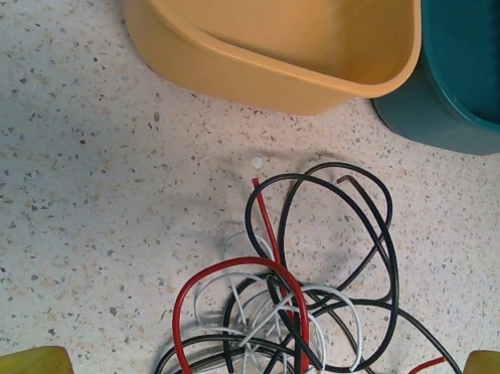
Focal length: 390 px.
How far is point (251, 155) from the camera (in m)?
0.237
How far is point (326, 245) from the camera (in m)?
0.253
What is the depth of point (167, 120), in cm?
21.6
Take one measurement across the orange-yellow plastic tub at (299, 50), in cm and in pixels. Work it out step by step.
Actual span: about 15.1 cm
Edge pixels: (139, 50), (419, 50)
Apparent span = 419 - 139 = 280 px
